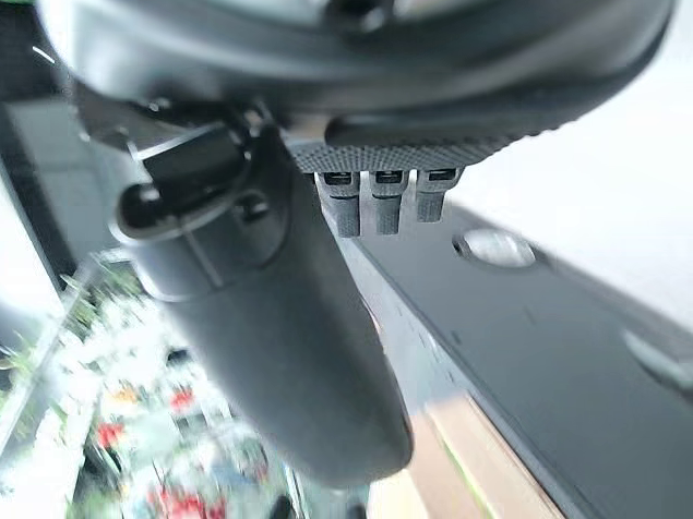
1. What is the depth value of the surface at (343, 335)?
Its depth is about 0.066m.
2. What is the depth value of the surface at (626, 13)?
Its depth is about 0.041m.
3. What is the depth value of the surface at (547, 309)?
Its depth is about 0.537m.
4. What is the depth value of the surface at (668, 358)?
Its depth is about 0.439m.
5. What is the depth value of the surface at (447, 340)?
Its depth is about 0.508m.
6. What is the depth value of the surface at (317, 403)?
Its depth is about 0.066m.
